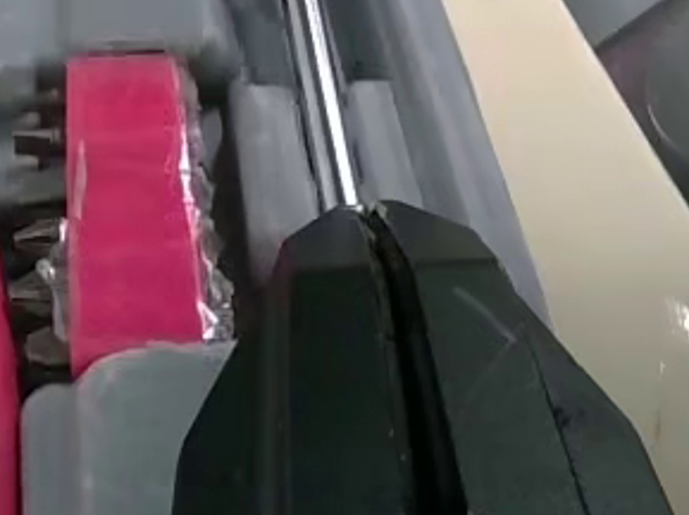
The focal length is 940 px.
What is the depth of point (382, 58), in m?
0.137
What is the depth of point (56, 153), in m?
0.124
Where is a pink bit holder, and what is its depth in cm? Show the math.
Position in the image: (129, 194)
Opposite edges: (68, 215), (199, 210)
Apparent size = √((199 − 68)² + (215 − 210)²) = 131 px
Real size ≈ 1.6 cm
Depth = focal length × real size / apparent size = 940 × 1.6 / 131 = 11.5 cm
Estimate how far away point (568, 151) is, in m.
0.145
